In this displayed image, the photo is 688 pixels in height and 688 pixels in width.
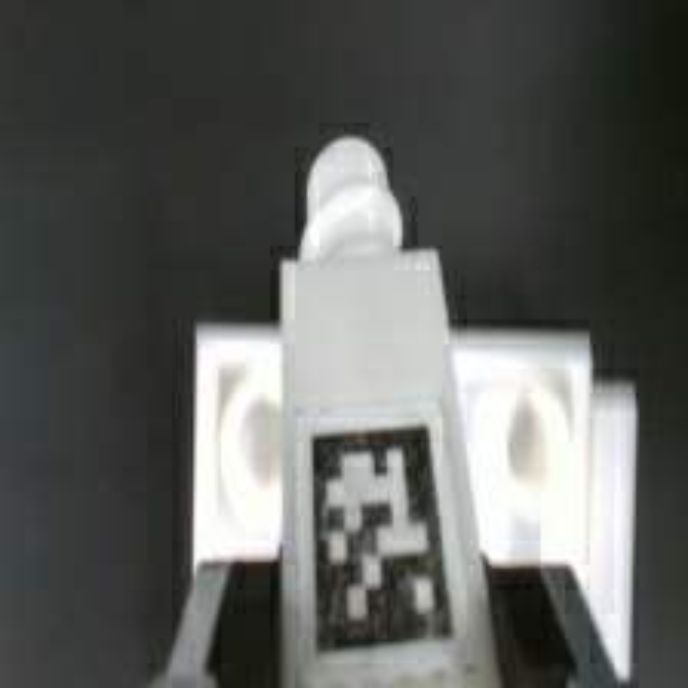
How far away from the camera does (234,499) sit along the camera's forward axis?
208 millimetres

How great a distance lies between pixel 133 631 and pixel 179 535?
29mm

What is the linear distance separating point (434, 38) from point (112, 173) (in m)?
0.15

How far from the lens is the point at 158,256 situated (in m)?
0.21

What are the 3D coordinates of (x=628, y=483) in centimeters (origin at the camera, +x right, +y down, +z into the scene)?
(12.8, 3.8, 22.4)

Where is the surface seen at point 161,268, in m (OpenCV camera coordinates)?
(-0.080, -0.017, 0.208)

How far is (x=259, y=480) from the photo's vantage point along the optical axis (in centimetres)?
20.9

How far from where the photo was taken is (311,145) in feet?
0.72

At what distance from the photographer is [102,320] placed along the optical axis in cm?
20.5

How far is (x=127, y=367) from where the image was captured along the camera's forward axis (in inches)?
8.13

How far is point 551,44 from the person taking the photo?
0.780ft

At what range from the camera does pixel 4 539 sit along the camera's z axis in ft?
0.65

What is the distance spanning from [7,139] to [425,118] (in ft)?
0.58

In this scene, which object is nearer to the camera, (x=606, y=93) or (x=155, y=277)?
(x=155, y=277)

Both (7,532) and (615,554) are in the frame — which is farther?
(615,554)

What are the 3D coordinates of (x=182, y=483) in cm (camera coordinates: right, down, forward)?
(-7.2, 3.6, 21.1)

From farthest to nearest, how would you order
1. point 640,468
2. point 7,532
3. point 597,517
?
point 640,468, point 597,517, point 7,532

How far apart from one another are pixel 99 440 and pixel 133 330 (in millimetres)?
29

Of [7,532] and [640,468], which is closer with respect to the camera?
[7,532]

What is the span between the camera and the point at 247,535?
209 millimetres

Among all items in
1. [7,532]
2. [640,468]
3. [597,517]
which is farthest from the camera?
[640,468]

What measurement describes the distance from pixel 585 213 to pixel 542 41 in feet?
0.17

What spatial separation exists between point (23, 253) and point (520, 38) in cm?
22.7
